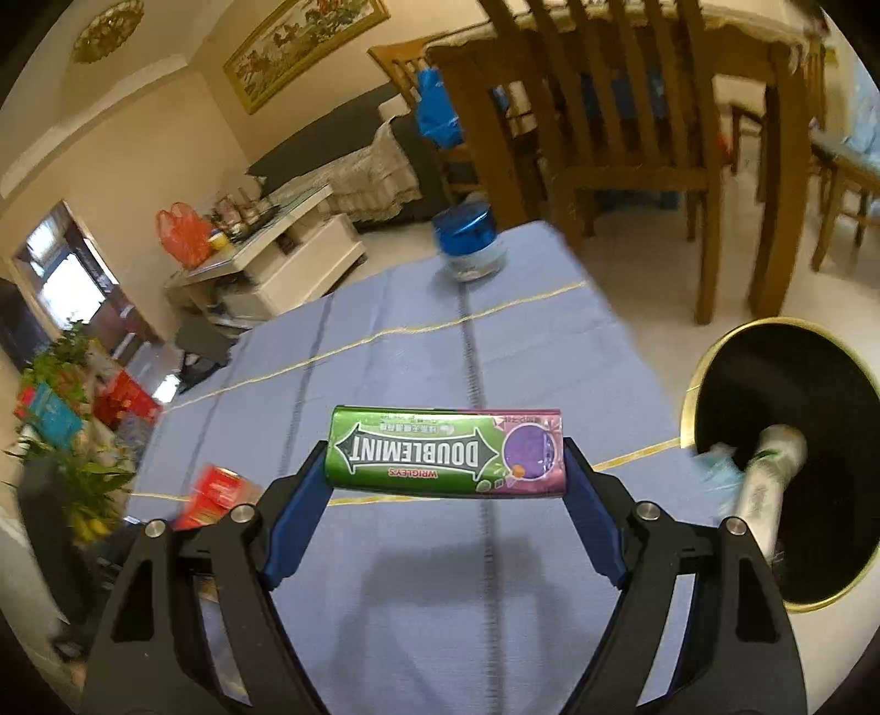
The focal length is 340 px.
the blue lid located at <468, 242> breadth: 5.6 cm
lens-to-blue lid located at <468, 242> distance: 30.0 cm
